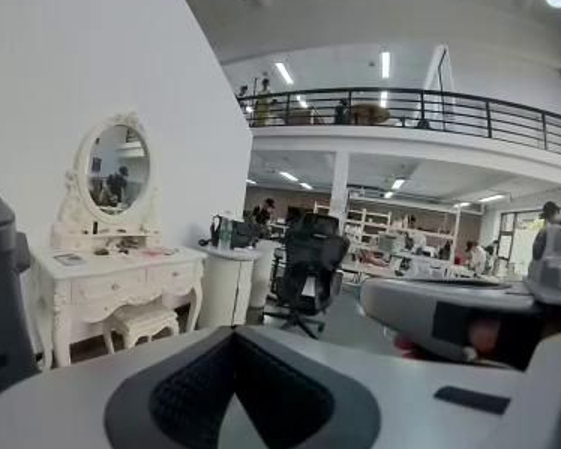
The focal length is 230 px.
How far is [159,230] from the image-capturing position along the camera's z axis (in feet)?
4.98

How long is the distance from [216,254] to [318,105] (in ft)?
13.84

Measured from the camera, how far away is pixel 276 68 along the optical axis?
18.001ft

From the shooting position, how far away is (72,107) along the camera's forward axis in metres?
0.77

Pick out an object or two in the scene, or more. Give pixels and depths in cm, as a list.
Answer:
- stool (146, 322): 104.6 cm
- table (120, 272): 86.1 cm

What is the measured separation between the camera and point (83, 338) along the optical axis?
1040mm

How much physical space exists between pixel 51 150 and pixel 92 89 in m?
0.41

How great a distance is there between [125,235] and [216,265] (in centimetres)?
72.3

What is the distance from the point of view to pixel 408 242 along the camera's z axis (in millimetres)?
4125

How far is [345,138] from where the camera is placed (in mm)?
4043

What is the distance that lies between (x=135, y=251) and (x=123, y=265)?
0.23 m

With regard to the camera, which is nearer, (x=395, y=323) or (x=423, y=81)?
(x=395, y=323)

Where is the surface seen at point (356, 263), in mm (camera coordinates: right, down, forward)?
(1512, 769, 4502)

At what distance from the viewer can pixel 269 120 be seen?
187.52 inches

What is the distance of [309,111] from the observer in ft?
15.11

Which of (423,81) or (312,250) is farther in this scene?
(423,81)

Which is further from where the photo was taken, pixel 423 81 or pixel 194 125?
pixel 423 81

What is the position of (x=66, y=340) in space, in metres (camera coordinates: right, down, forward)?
(-0.850, 0.497, 0.618)
